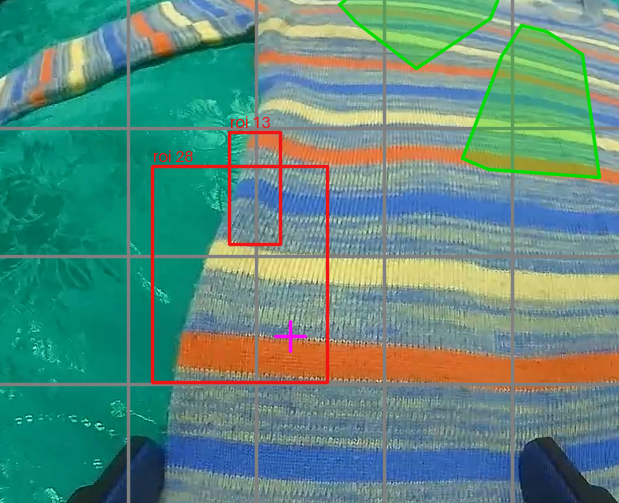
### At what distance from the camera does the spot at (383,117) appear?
approx. 169 mm

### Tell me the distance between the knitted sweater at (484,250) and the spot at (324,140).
approx. 74 mm

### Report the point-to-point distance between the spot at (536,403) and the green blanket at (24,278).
approx. 174 mm

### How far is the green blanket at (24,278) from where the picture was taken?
approx. 133 mm

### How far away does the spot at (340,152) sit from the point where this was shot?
approx. 154 mm

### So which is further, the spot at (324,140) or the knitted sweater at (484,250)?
the spot at (324,140)

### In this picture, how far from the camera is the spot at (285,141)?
approx. 156 mm

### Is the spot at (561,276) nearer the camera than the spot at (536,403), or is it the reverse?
the spot at (536,403)

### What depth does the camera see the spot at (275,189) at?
approx. 139 mm

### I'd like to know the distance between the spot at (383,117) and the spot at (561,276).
approx. 95 mm

